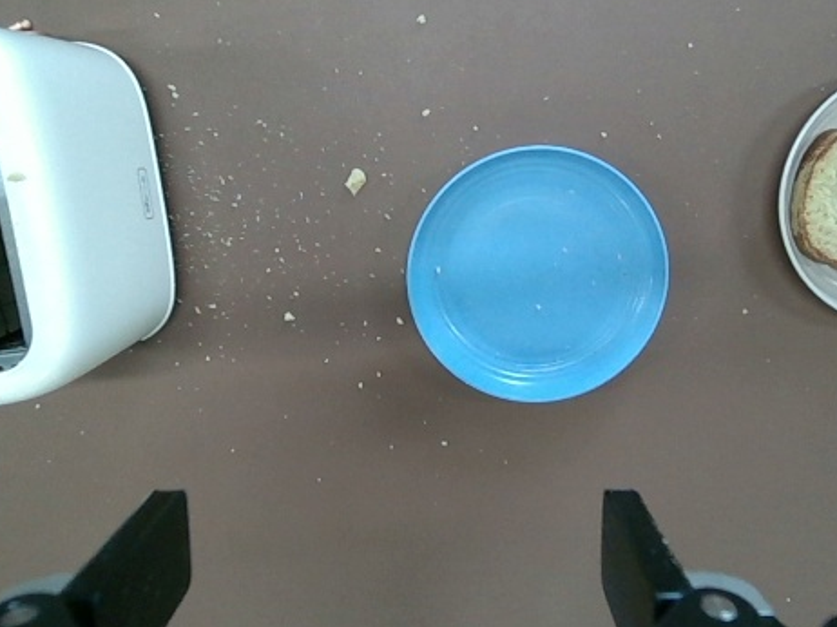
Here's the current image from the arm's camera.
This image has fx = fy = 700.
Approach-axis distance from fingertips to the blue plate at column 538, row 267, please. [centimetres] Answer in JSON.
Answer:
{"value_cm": 38}
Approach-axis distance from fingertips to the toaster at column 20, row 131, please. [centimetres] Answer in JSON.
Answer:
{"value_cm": 23}
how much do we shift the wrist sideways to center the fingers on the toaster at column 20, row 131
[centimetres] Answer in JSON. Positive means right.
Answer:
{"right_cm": -22}
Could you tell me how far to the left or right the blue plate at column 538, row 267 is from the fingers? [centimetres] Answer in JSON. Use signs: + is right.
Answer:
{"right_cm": 8}
